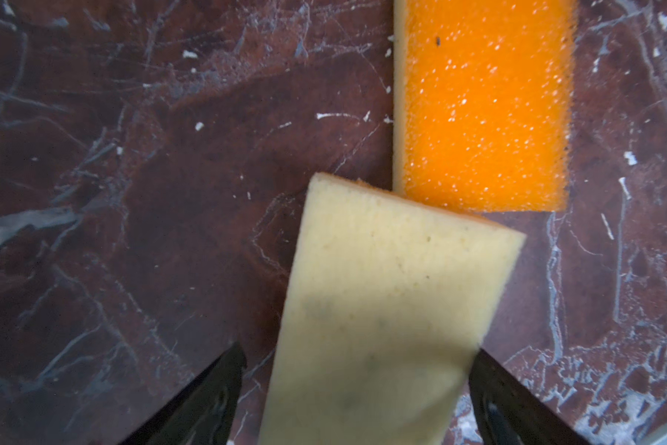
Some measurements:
(1) Specify the displacement of the fingertips to the orange rectangular sponge, resolved along the gripper's left-right, up-down and forward-back axes. [inches] Use signs: + is right and down and forward.
Solution: (2.0, -3.8, 1.9)
